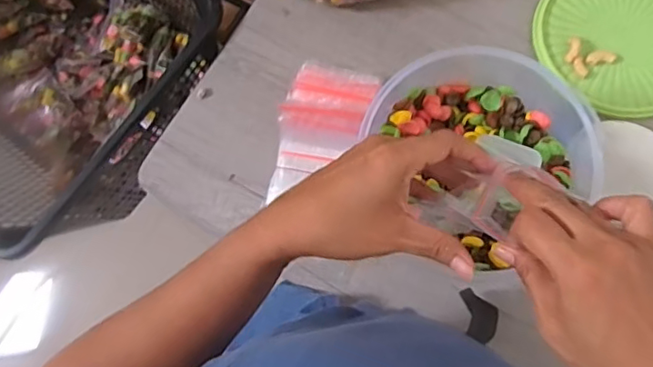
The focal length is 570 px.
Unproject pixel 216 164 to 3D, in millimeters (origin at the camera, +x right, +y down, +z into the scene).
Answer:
(-132, -25, 701)

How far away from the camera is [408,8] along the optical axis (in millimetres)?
719

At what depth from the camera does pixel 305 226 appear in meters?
0.35

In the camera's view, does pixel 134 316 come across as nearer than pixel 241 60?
Yes

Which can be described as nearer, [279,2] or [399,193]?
[399,193]

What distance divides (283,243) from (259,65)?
417 mm

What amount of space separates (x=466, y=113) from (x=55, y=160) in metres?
0.68

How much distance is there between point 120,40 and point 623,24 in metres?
0.74

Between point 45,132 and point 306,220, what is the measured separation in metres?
0.74

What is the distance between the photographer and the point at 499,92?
0.56 m

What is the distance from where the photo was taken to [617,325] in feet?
0.95

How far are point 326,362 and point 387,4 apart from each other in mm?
549

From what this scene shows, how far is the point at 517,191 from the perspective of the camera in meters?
0.35

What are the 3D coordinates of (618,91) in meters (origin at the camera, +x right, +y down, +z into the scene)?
(0.351, -0.111, 0.662)

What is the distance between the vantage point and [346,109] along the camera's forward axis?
0.65 meters

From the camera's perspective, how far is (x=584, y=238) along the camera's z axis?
0.31 meters

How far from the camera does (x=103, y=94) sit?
927mm

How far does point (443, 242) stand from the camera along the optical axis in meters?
0.35

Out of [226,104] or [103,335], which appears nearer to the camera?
[103,335]

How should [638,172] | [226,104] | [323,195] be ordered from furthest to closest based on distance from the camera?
[226,104], [638,172], [323,195]

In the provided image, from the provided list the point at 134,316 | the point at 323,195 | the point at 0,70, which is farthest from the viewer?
the point at 0,70

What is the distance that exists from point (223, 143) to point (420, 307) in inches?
11.87

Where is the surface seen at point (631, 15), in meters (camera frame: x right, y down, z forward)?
(0.382, -0.210, 0.681)
